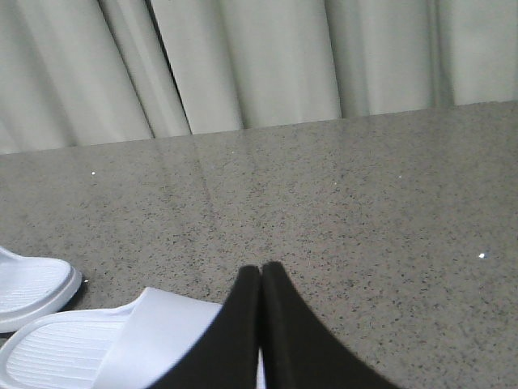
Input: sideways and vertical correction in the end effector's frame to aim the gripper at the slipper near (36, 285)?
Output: left by 8.2 in, down by 5.8 in
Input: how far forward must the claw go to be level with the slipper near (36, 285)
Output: approx. 8.8 in
